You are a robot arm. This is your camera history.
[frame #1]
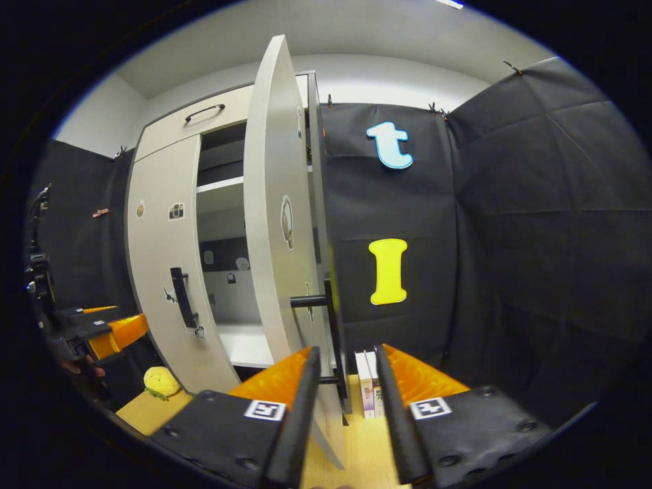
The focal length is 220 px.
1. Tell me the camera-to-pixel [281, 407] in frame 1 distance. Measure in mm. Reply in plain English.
In camera coordinates, pixel [281, 407] in frame 1 has a depth of 64 mm.
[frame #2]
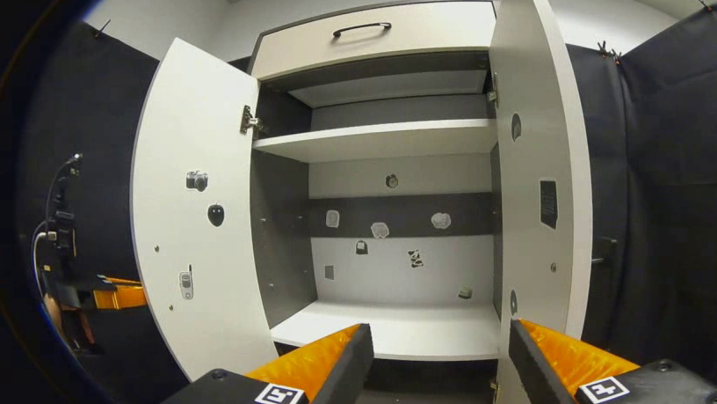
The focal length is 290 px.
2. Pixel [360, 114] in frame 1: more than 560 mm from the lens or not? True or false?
True.
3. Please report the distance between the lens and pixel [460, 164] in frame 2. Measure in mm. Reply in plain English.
From the lens, pixel [460, 164] in frame 2 is about 703 mm away.
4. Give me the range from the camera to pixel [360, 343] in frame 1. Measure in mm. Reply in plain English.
The estimated depth of pixel [360, 343] in frame 1 from the camera is 910 mm.
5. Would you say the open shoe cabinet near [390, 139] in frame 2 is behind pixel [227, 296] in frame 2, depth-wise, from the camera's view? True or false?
True.
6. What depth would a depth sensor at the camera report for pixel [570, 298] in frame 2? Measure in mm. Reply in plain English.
The depth of pixel [570, 298] in frame 2 is 139 mm.
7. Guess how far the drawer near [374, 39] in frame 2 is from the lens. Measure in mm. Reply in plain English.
The distance between the lens and the drawer near [374, 39] in frame 2 is 451 mm.
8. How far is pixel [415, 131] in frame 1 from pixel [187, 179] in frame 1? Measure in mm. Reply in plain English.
A straight line from pixel [415, 131] in frame 1 to pixel [187, 179] in frame 1 would be 1016 mm long.
